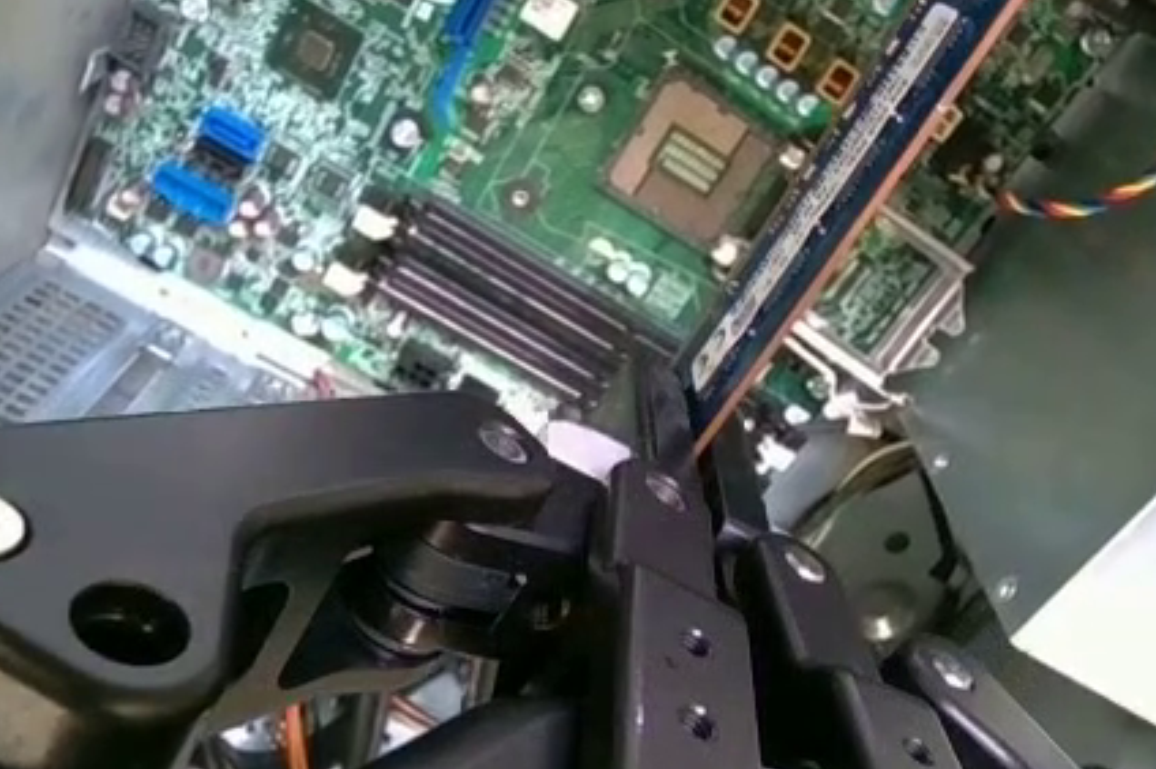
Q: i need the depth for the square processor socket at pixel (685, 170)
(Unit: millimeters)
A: 328 mm
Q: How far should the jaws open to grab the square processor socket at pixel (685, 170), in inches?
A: 1.6 in
